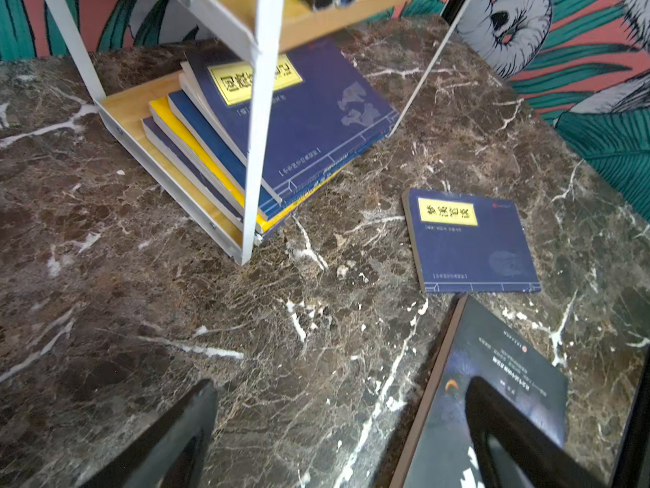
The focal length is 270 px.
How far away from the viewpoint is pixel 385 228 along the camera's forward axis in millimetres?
343

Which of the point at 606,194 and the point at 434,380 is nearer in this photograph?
the point at 434,380

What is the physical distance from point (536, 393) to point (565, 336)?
0.11 m

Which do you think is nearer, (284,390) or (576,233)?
(284,390)

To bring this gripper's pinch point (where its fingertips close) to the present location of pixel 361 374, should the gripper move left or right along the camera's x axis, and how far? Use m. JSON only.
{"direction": "right", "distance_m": 0.032}

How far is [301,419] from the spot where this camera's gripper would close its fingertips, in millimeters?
170

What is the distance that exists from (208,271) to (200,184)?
0.08 meters

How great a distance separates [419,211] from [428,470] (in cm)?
25.2

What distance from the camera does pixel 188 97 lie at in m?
0.24

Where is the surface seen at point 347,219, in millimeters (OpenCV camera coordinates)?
(27, -28, 332)

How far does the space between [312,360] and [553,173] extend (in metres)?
0.55

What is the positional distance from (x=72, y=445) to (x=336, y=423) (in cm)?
18.7

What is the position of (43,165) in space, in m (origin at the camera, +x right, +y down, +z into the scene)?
(-0.264, -0.069, 0.269)

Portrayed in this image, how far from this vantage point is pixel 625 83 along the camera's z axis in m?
0.50

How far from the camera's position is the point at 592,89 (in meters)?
0.54

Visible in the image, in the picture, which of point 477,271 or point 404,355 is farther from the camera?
point 477,271

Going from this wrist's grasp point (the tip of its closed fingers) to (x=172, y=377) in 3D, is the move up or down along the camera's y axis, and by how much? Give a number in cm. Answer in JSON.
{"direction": "down", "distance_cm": 5.1}

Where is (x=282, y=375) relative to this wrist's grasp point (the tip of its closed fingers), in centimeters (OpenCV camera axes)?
(-4.2, 6.0, 15.2)

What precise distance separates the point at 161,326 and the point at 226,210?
0.11 metres

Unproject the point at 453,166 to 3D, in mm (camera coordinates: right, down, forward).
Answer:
(207, -118, 427)

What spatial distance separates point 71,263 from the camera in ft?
0.80

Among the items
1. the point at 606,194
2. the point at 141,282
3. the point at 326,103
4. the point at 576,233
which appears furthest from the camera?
the point at 606,194

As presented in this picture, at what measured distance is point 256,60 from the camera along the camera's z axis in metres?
0.10

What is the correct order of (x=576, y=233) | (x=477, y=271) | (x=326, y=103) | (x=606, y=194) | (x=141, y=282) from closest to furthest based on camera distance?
(x=141, y=282)
(x=326, y=103)
(x=477, y=271)
(x=576, y=233)
(x=606, y=194)

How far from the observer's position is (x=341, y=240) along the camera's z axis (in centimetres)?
31.9

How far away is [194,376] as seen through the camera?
0.23m

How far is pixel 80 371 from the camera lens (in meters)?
0.22
